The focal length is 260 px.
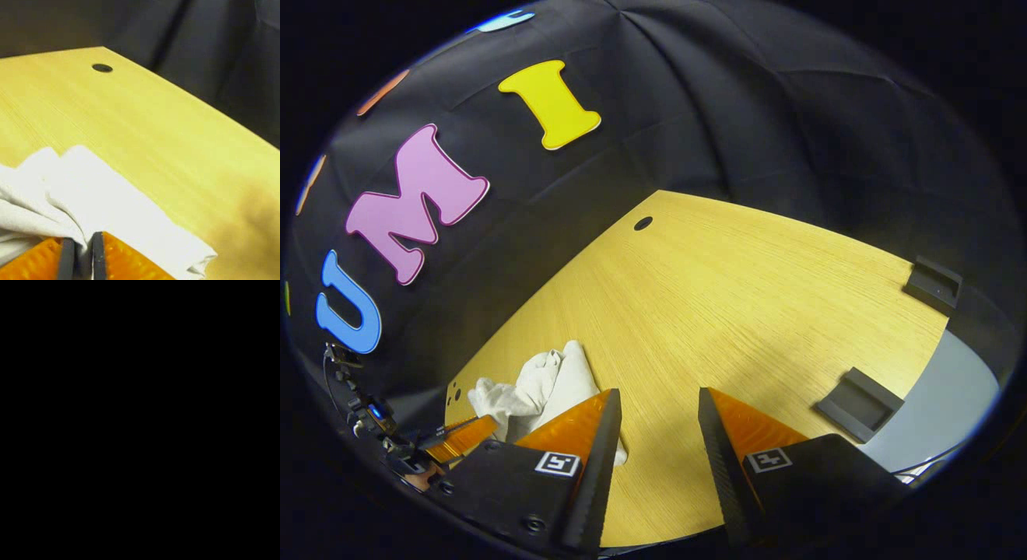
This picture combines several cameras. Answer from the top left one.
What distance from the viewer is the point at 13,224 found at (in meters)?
0.113

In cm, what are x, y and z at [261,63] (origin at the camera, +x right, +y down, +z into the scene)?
(47.4, -30.8, 84.4)

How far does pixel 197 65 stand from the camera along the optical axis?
2.891 ft

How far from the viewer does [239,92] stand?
3.021 feet

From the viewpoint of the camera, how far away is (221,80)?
90.8cm

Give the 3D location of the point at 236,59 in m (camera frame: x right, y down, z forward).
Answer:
(0.373, -0.326, 0.860)

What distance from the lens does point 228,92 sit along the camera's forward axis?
3.067 feet

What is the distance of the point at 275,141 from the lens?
939 millimetres

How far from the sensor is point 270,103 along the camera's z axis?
2.924 ft

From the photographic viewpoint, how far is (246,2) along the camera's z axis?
0.736 meters

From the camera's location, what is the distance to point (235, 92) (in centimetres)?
92.4
